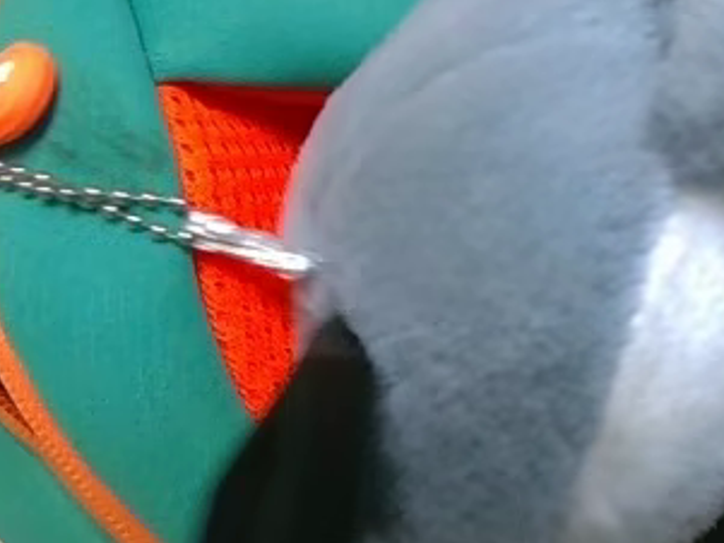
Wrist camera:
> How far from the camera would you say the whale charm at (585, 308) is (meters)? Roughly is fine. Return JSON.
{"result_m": 0.08}
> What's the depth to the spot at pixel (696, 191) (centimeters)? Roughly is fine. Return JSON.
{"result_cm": 8}
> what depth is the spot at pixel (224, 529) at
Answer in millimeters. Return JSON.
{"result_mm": 82}
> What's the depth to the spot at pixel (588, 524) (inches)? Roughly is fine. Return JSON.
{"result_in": 3}
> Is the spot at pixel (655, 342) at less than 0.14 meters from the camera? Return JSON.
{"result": true}
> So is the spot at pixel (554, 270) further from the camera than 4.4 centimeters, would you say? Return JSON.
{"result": true}
